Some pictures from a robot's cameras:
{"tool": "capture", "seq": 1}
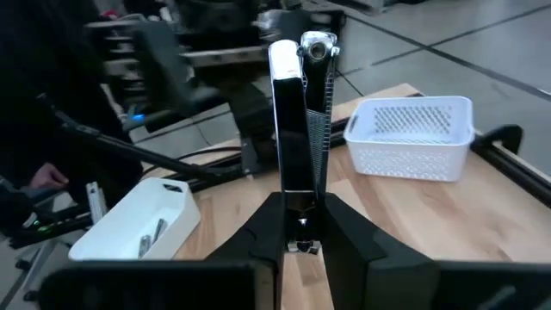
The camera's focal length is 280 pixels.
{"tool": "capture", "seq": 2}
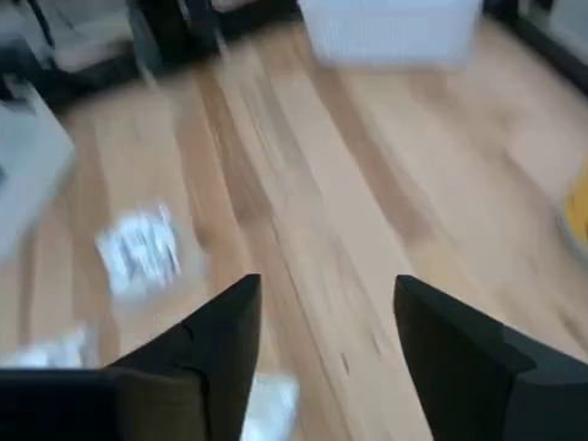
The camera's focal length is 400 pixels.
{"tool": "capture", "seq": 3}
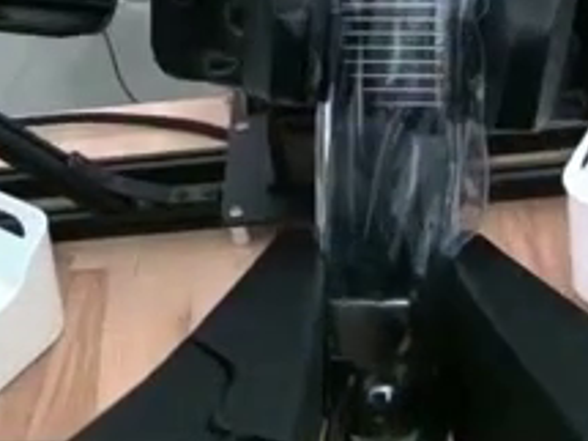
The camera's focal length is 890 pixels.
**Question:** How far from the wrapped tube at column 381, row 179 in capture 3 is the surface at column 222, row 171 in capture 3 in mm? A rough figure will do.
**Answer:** Around 582 mm.

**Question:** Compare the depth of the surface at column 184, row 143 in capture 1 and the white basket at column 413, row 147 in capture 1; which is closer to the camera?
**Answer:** The white basket at column 413, row 147 in capture 1.

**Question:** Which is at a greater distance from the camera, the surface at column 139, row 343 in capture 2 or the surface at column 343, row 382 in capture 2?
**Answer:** The surface at column 139, row 343 in capture 2.

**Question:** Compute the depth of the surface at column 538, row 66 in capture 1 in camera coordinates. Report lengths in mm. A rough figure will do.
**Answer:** Around 2138 mm.

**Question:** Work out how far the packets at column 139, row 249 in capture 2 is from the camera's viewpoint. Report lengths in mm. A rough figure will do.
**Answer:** Around 365 mm.

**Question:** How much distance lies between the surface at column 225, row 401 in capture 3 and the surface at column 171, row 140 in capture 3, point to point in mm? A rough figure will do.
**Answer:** Around 670 mm.

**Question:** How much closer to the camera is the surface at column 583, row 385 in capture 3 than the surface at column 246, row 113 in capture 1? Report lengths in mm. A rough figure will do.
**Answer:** 461 mm.

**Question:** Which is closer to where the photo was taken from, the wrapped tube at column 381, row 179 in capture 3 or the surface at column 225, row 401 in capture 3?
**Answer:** The surface at column 225, row 401 in capture 3.

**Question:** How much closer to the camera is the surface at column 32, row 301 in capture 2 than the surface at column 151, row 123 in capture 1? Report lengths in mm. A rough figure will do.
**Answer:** 501 mm.

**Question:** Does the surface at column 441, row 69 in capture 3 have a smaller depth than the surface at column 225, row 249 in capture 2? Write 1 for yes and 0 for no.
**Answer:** 1

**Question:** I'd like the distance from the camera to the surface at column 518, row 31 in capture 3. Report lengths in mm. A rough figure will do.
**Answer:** Around 82 mm.

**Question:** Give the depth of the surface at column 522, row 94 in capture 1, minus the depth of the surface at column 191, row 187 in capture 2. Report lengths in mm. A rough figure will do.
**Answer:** 1510 mm.

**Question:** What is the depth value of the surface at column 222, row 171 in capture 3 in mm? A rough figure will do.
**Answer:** Around 668 mm.

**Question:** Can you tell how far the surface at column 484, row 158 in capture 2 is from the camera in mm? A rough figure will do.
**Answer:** Around 373 mm.

